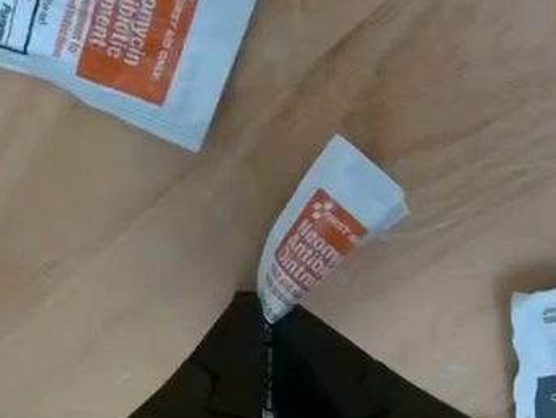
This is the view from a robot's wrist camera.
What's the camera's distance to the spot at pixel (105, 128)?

Around 8.5 cm.

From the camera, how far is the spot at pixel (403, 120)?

The depth is 9.1 cm.

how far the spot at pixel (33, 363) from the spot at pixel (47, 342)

Straight line: 0.7 cm.

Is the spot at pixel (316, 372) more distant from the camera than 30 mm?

yep

